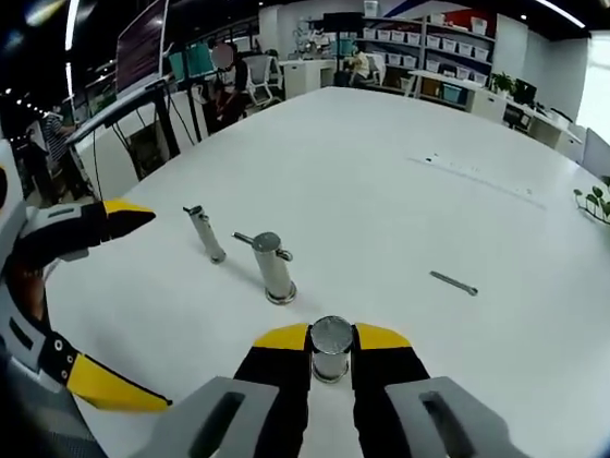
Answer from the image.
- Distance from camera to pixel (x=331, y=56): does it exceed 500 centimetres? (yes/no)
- No.
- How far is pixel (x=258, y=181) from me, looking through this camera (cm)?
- Around 32.4 centimetres.
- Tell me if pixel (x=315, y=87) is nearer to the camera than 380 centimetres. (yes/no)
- Yes.
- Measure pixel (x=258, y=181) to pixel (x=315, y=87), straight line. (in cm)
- Around 337.5 centimetres.
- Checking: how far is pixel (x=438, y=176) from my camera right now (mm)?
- Around 312 millimetres.
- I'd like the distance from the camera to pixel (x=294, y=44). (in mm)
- Around 4418 millimetres.
